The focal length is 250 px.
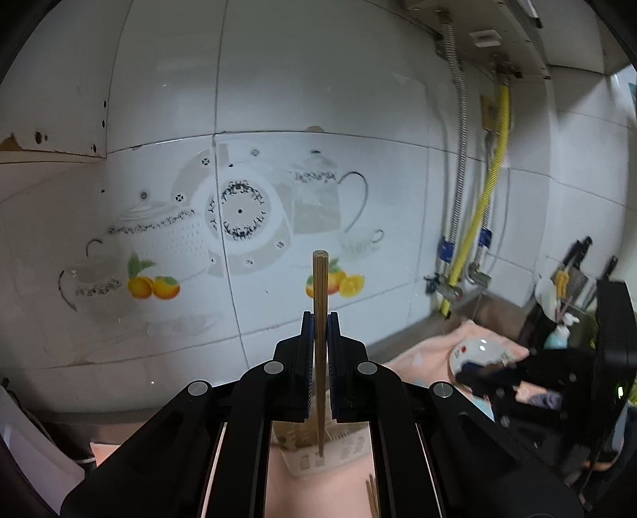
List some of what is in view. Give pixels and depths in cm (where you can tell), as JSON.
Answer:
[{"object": "wooden chopstick", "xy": [321, 303]}, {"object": "white slotted utensil holder", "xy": [318, 458], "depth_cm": 25.0}]

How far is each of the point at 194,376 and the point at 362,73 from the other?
484 millimetres

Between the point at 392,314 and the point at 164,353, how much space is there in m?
0.39

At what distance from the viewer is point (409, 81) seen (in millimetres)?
297

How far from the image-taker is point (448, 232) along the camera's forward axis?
45.2 cm

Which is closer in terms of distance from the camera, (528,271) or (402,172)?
(402,172)

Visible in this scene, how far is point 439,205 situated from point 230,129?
1.223 ft

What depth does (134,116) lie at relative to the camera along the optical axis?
162 mm

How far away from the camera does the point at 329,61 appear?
0.775ft

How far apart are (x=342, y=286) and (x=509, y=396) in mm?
272

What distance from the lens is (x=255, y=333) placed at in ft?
1.04

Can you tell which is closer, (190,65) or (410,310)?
(190,65)

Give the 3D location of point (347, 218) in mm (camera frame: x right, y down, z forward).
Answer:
(36, -54, 326)

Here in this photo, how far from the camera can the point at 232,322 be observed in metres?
0.29

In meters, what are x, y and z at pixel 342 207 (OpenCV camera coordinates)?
(0.029, -0.066, 0.316)

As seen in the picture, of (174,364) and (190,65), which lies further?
(174,364)

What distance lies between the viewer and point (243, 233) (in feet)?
0.87

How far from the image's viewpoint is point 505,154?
1.463 ft
